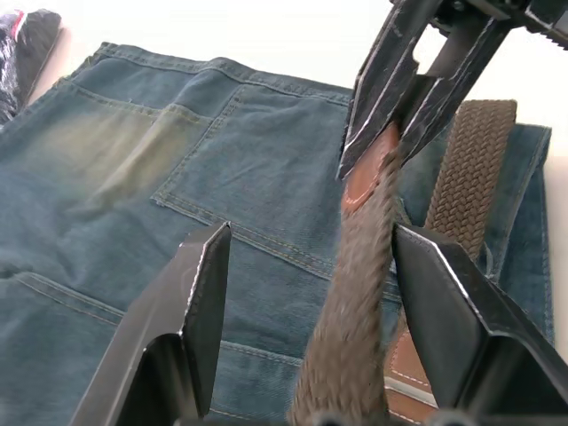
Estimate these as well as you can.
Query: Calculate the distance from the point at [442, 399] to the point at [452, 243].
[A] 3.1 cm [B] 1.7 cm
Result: A
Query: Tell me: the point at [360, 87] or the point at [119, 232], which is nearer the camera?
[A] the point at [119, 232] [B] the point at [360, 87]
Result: B
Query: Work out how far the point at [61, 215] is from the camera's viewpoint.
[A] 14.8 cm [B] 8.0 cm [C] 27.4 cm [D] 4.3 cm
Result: C
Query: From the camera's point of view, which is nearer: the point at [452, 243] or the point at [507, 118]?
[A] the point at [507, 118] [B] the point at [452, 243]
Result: B
